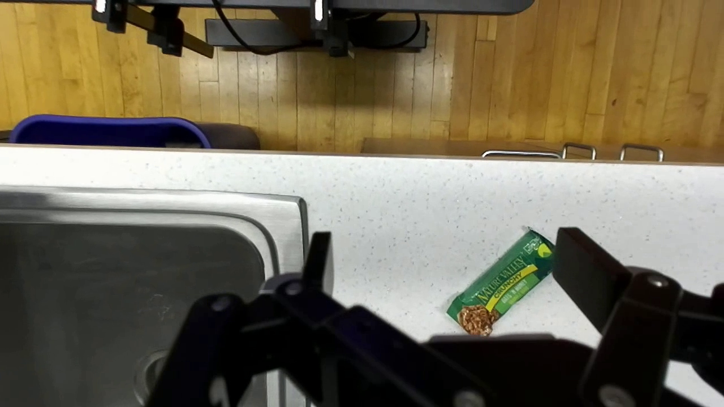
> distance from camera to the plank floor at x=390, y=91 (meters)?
1.26
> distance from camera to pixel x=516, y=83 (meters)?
1.25
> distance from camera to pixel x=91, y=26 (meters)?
1.22
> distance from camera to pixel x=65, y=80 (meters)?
1.26
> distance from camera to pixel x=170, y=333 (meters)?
0.60
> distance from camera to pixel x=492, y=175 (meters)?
0.42
